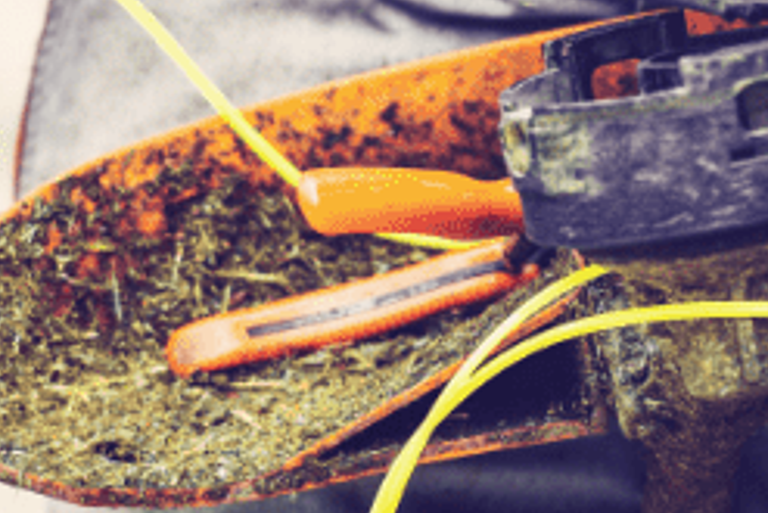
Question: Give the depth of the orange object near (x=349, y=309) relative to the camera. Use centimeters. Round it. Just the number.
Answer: 57

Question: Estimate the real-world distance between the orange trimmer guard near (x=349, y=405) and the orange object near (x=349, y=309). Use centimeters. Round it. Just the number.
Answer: 4

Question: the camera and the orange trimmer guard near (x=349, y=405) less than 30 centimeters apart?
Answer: No

